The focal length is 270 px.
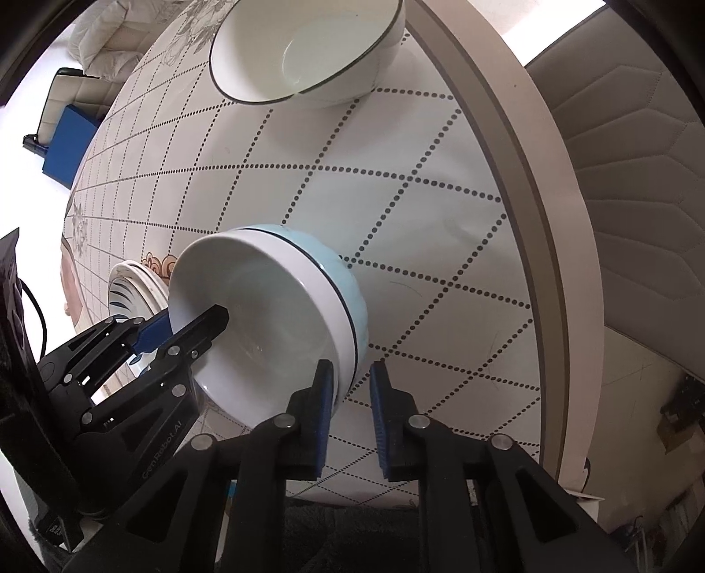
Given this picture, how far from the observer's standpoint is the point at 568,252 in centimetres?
11.6

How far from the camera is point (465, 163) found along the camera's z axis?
12.3 centimetres

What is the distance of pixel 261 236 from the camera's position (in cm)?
10.2

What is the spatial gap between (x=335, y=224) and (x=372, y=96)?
3.24 inches

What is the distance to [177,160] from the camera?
18.5cm

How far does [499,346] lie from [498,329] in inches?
0.46

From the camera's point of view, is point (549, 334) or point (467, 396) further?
point (467, 396)

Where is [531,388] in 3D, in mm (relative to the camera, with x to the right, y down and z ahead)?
(122, 59, 148)

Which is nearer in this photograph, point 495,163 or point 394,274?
point 495,163

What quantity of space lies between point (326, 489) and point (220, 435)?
15.6 cm

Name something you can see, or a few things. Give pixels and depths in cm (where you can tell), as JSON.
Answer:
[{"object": "light blue bowl", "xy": [352, 303], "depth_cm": 11.7}, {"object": "blue box", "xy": [66, 141]}, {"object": "pale sofa", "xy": [105, 39]}]

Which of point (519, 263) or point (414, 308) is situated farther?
point (414, 308)

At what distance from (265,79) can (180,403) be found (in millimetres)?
202

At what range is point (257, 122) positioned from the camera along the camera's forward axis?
152mm

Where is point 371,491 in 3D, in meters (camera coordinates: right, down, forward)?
(0.022, 0.203, 0.240)

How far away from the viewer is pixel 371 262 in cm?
16.0

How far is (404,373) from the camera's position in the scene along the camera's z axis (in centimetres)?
17.7

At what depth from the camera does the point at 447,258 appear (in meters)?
0.144
